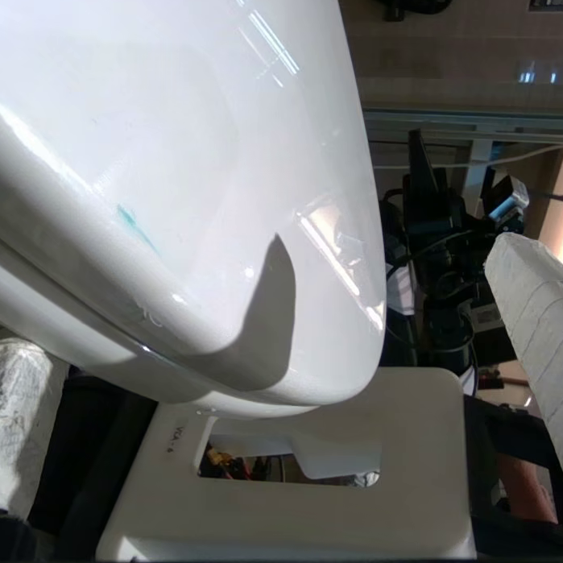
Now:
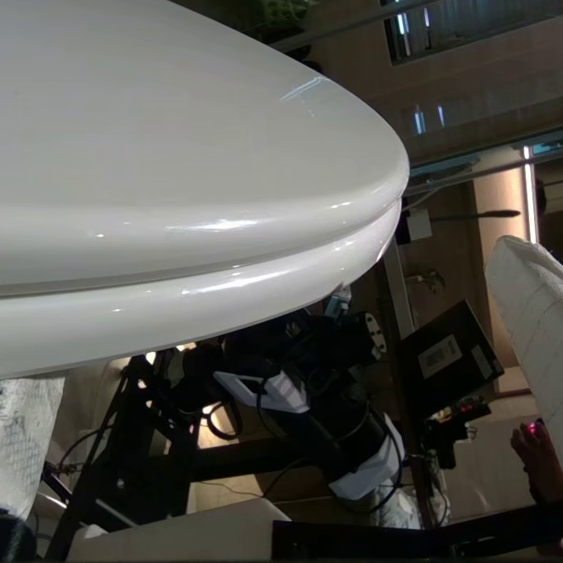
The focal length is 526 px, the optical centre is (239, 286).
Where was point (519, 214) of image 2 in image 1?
out of view
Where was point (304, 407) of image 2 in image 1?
[410, 311]
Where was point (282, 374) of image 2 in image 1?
[406, 268]
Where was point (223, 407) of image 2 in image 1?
hidden
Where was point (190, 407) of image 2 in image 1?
hidden
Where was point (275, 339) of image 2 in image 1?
[420, 227]
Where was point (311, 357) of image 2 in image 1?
[444, 259]
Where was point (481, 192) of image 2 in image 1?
out of view
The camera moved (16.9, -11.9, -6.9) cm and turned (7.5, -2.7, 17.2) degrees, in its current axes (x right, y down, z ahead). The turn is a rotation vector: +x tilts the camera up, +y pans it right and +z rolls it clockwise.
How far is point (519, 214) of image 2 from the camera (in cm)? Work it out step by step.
Same point in image 1: out of view, so can't triangulate
Depth ≈ 158.5 cm
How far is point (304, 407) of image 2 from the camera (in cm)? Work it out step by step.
Same point in image 1: (410, 311)
Lens distortion: small
With the camera's turn undone = (410, 311) rotated by (-7.5, 2.7, -17.2) degrees = (449, 324)
Shift in x = 449 - 304 = 145 px
Pixels from centre = 449 - 239 = 210 px
Depth = (focal length × move right - pixels from centre × move ahead) / shift = (526 × 16.9 - 210 × (-6.9)) / 145 = (8889.4 - (-1449)) / 145 = 10338.4 / 145 = 71.3 cm
